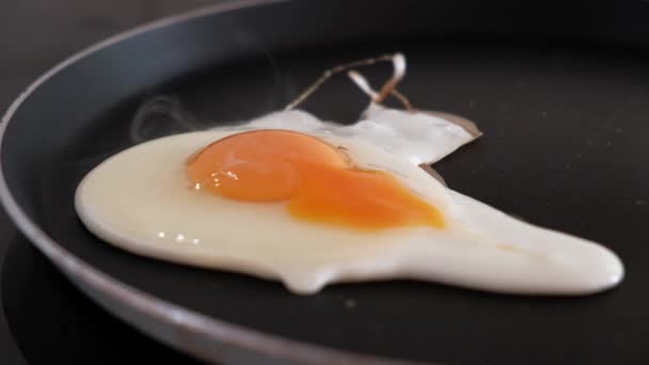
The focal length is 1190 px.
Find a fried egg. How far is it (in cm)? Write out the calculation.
Pixel: (322, 219)
Endpoints: (83, 180), (621, 266)
Span in pixels = sqrt((621 - 83)^2 + (266 - 180)^2) = 545 px
True span ≈ 13.7 cm
Distance from the camera = focal length * true span / span in pixels = 1190 * 13.7 / 545 = 29.9 cm
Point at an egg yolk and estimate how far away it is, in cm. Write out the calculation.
Pixel: (307, 181)
Endpoints: (194, 154), (442, 218)
Span in pixels = sqrt((442 - 194)^2 + (218 - 154)^2) = 256 px
True span ≈ 6.6 cm
Distance from the camera = focal length * true span / span in pixels = 1190 * 6.6 / 256 = 30.7 cm
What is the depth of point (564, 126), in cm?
36.7
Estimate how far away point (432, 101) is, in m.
0.39
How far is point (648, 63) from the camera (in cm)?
40.7
